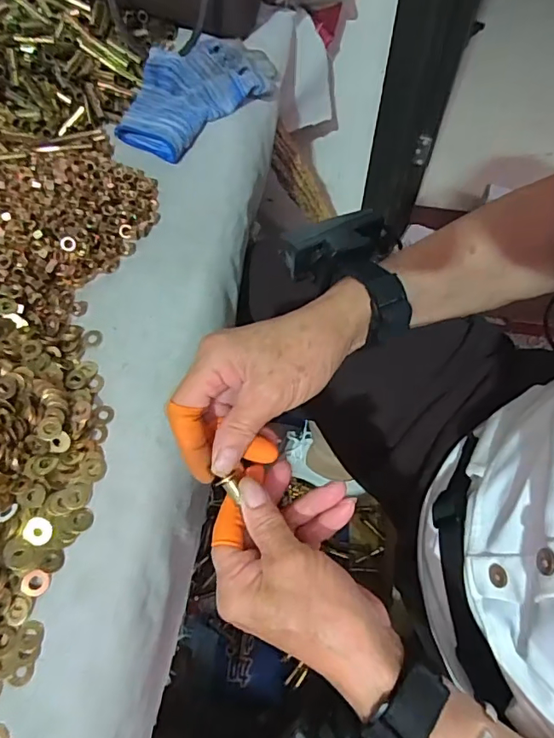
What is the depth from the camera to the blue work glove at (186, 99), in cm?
51.3
